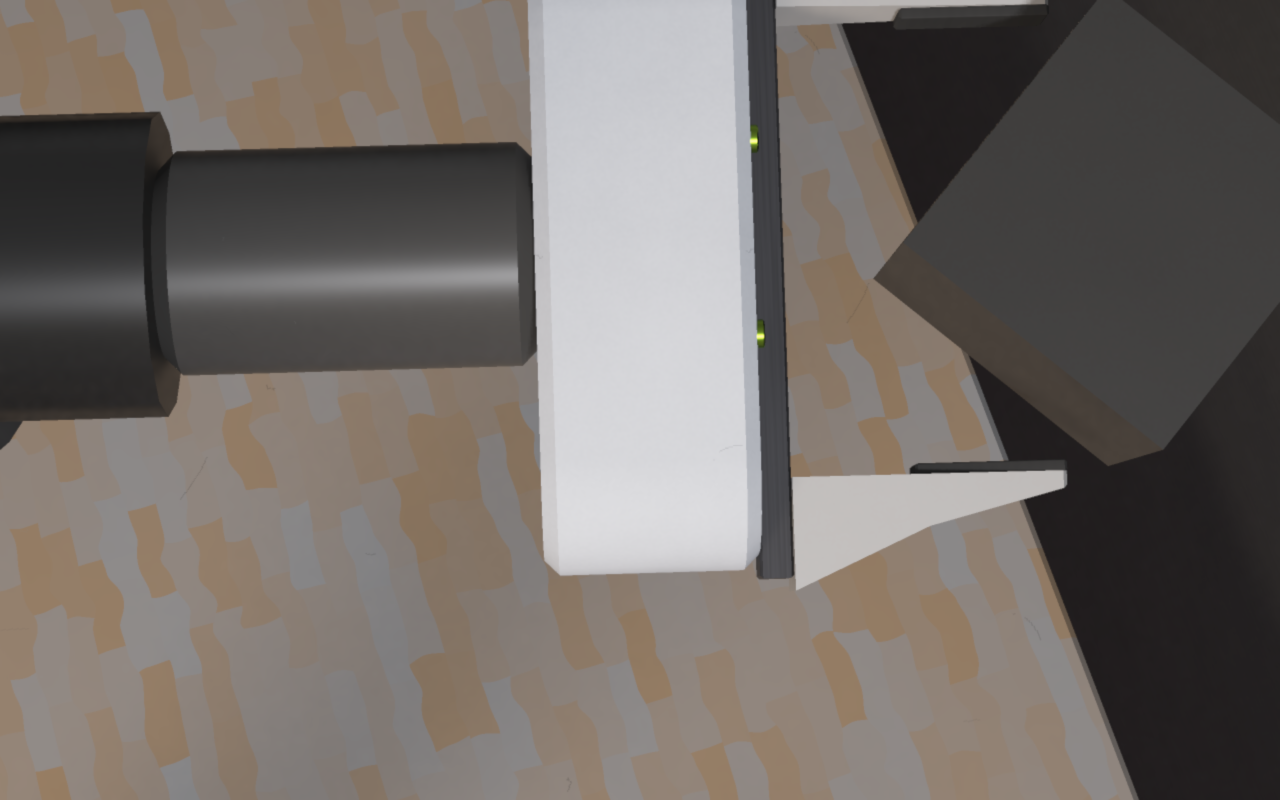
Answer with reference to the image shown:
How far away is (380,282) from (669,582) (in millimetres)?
399

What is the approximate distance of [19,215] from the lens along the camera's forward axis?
1.739ft

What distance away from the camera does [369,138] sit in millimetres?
991

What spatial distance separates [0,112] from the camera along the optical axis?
0.99 m

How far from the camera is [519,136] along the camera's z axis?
0.99 metres

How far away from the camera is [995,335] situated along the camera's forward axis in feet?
1.79

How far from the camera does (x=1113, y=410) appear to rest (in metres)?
0.53

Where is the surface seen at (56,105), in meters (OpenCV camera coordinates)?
(-0.186, -0.094, 0.995)

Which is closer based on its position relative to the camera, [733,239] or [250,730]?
[733,239]

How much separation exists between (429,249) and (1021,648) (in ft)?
1.38

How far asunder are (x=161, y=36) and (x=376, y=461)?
16.8cm

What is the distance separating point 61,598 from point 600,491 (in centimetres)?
42.5

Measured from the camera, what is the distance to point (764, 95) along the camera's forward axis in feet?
1.82

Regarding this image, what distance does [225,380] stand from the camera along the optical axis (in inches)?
37.55

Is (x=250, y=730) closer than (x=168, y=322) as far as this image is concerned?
No

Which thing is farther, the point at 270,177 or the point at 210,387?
the point at 210,387

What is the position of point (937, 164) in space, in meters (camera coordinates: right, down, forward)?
(0.122, -0.097, 1.282)

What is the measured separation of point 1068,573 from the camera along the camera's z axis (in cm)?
124.6

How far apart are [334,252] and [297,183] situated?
0.01 m

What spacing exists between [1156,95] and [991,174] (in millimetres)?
31

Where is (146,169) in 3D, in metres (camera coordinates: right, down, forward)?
(-0.085, -0.040, 0.537)
